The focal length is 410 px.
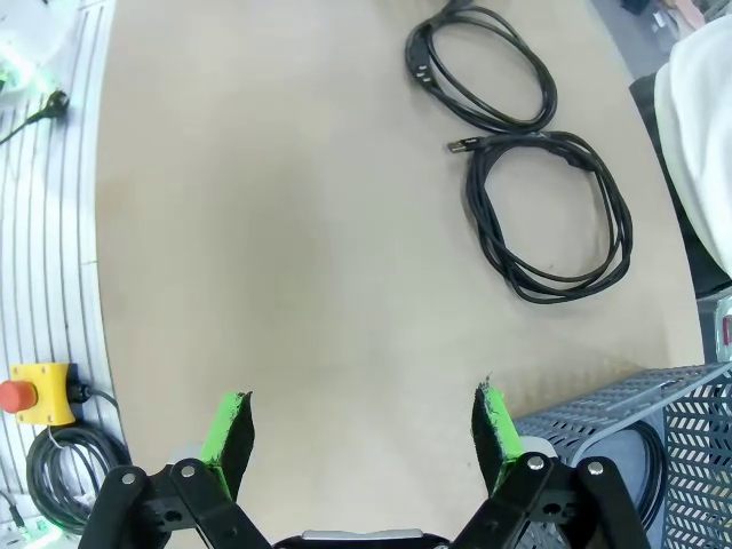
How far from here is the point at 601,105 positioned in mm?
390

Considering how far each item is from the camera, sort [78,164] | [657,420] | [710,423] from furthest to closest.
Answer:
[78,164] → [657,420] → [710,423]

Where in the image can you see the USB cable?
(515, 143)

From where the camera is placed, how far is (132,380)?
0.296 metres

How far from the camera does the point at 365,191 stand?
1.115ft

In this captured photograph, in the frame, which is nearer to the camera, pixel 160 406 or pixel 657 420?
pixel 160 406

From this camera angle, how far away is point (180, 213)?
31.9 cm

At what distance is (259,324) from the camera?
0.314 meters

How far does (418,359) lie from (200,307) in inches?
7.02

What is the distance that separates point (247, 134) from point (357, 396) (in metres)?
0.240

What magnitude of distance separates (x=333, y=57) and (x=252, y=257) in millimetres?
208

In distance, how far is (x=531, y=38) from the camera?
0.393 meters

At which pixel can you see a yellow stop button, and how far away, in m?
[34,389], 0.353 m

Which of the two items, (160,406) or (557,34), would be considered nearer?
(160,406)

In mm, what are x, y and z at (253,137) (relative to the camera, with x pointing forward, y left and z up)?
(336, 98, 127)

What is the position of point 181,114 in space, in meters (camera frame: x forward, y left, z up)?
(0.332, 0.169, 0.154)

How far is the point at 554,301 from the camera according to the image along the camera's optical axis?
337 mm

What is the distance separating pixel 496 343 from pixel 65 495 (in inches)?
21.17

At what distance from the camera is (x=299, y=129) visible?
1.120 ft
